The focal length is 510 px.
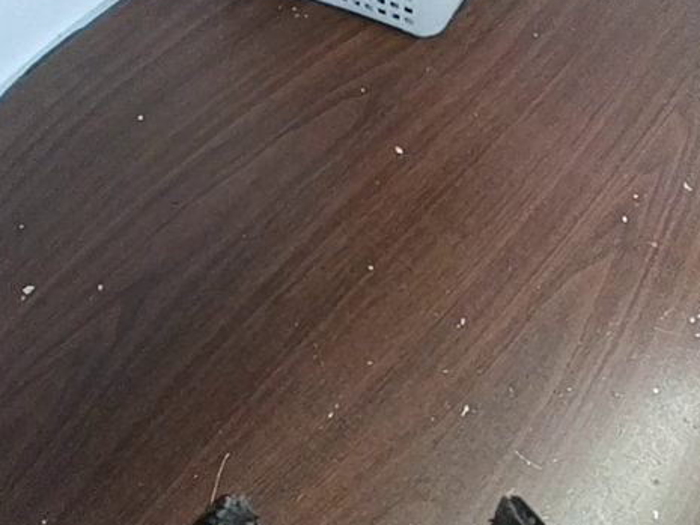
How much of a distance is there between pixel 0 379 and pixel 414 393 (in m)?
0.249

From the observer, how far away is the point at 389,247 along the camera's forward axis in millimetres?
285

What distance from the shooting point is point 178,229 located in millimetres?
291

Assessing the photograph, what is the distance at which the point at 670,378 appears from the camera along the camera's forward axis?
0.253m

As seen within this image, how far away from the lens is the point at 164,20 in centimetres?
35.9

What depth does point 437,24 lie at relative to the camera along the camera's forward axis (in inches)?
12.79

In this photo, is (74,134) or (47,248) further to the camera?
(74,134)

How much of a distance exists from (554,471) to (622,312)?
102mm

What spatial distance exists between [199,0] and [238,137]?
153 millimetres

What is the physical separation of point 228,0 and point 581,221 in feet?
1.030

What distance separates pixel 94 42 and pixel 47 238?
17.6 centimetres

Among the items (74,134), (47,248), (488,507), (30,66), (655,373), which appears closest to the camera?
(488,507)

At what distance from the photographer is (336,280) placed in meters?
0.278

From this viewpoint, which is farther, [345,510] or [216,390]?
[216,390]

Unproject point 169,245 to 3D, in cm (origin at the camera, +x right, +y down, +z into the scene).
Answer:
(-10.7, -1.0, 28.7)

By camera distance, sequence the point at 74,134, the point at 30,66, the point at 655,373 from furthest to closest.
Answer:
1. the point at 30,66
2. the point at 74,134
3. the point at 655,373

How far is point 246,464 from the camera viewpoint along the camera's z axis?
0.797 ft

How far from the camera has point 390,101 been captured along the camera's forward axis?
0.323 meters

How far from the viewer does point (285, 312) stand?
10.71 inches

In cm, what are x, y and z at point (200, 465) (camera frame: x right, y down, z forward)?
(-7.8, 10.6, 24.2)

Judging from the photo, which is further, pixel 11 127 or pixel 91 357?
pixel 11 127

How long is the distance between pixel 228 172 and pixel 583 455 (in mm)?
265

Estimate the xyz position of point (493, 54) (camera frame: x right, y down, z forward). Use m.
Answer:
(0.104, -0.152, 0.339)
